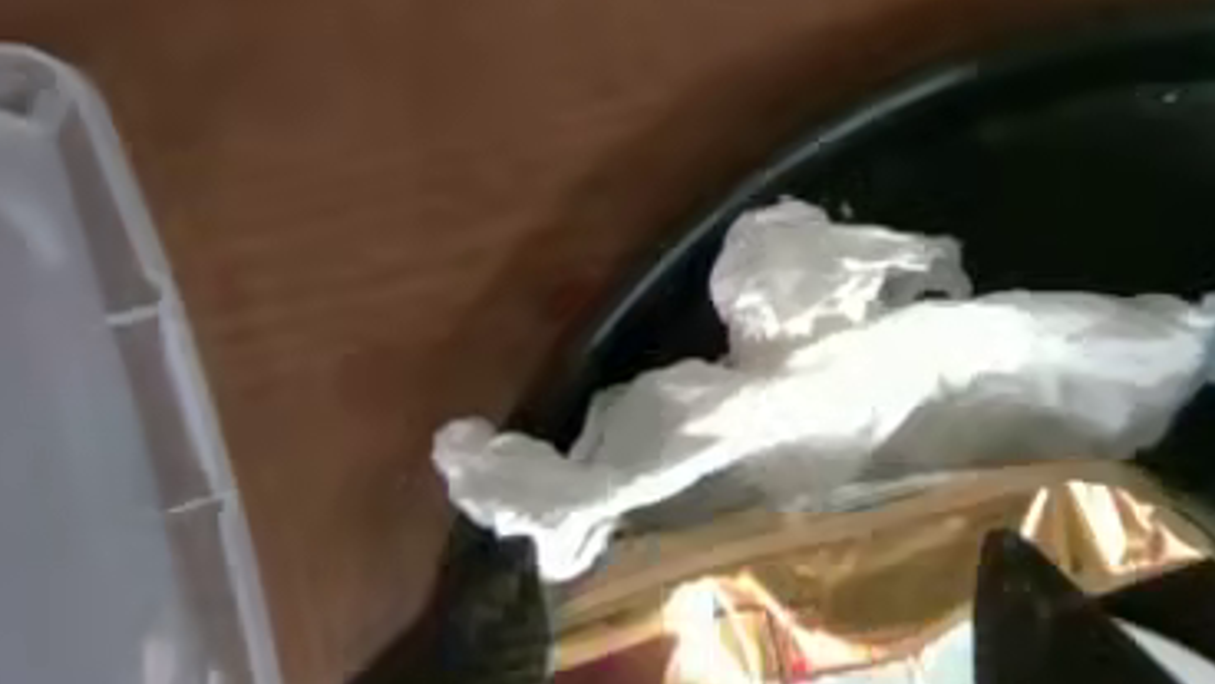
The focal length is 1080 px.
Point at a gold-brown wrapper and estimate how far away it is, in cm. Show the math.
Pixel: (754, 603)
Edge pixels: (885, 486), (918, 648)
Span in the image = sqrt((918 - 885)^2 + (648 - 486)^2) = 165 px
True span ≈ 2.9 cm
Distance from the camera = focal length * true span / span in the image = 1080 * 2.9 / 165 = 19.0 cm
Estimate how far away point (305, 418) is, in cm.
26.1
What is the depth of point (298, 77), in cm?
26.8
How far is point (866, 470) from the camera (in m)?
0.206
